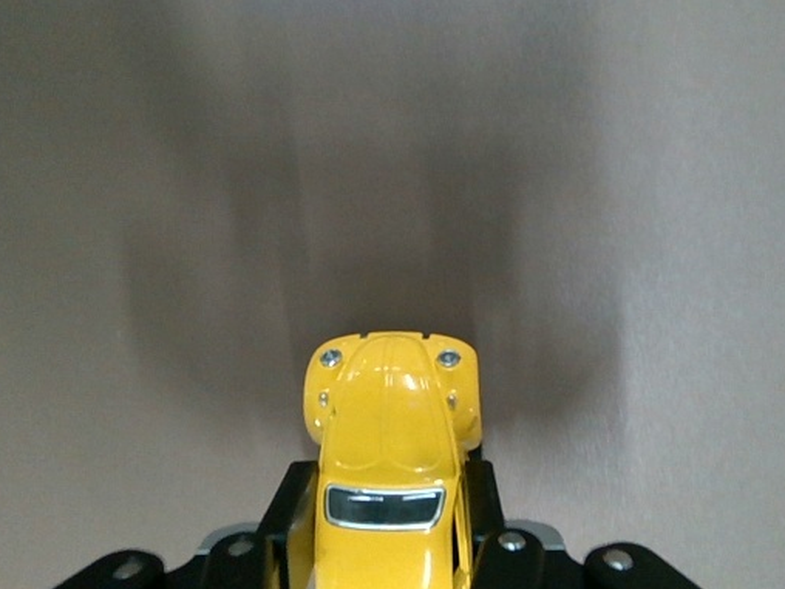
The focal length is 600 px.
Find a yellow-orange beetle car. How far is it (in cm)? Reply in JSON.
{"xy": [391, 399], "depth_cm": 13.6}
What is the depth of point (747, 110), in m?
0.152
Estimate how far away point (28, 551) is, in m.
0.192
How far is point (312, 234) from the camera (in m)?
0.169
